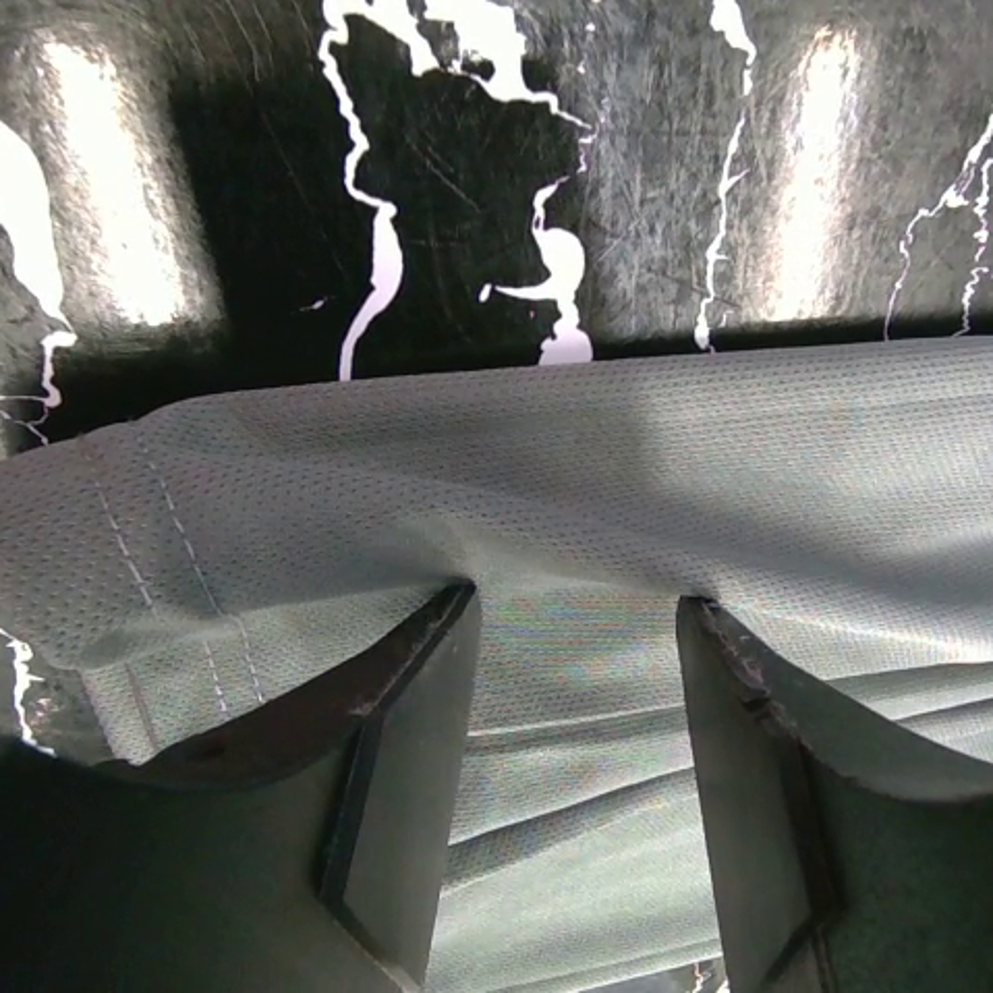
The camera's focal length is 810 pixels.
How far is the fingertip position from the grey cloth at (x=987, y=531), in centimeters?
8.6

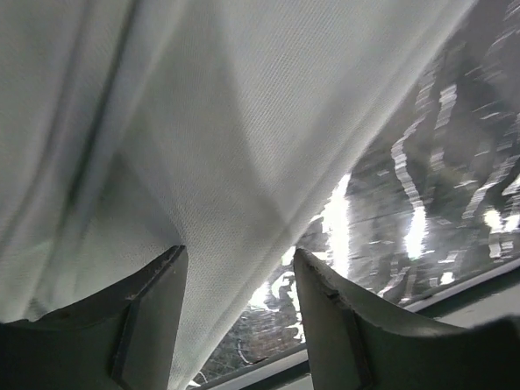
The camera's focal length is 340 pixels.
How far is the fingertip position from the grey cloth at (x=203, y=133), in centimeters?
5.5

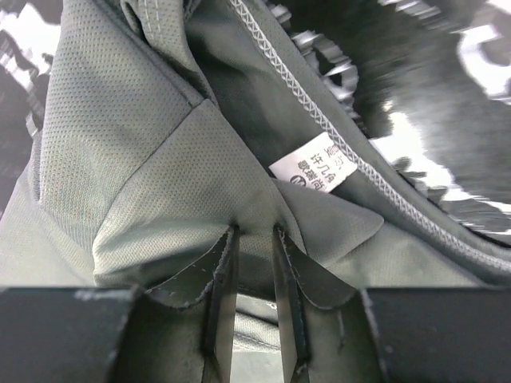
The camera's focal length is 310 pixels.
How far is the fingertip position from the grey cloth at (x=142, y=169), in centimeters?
5.9

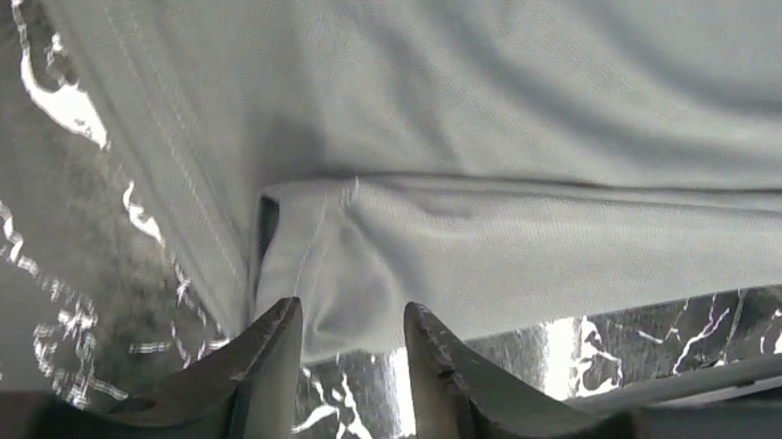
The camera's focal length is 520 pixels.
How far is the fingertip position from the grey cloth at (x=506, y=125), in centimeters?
9.5

